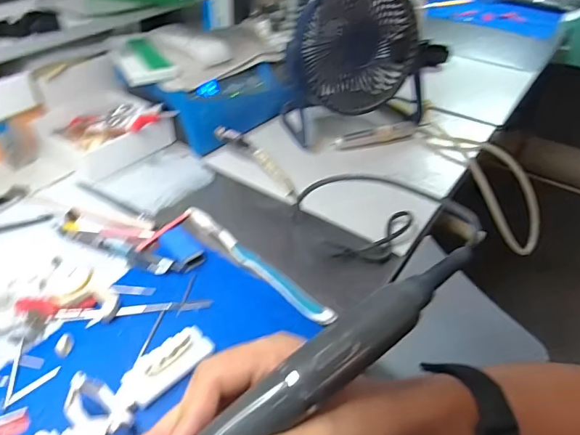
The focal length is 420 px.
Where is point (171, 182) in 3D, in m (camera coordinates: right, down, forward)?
(-0.137, -0.040, 0.477)

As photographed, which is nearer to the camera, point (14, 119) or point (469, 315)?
point (469, 315)

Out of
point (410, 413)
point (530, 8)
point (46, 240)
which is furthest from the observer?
point (530, 8)

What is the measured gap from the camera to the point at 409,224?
1.419 ft

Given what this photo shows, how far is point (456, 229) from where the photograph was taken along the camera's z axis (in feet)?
1.776

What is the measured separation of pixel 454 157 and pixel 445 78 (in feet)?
1.373

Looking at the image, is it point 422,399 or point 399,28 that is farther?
point 399,28

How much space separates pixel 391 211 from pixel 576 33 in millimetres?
806

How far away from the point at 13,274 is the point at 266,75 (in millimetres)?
397

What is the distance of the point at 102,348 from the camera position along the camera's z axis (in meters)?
0.313

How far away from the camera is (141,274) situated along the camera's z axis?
0.365 meters

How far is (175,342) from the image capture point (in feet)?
0.971

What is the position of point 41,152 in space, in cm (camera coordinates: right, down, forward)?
(-31.6, -8.3, 51.1)

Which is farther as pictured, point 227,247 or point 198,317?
point 227,247

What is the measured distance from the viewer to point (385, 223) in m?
0.436

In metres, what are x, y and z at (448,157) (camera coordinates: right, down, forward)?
(0.196, -0.074, 0.547)

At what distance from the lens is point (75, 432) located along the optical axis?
25.5 centimetres

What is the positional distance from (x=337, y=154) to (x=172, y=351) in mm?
339

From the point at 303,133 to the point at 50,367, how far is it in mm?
372

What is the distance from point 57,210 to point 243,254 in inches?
8.17

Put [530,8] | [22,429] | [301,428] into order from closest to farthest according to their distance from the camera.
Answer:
[301,428]
[22,429]
[530,8]

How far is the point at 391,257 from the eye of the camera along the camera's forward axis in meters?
0.414

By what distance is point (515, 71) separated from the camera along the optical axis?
771 mm
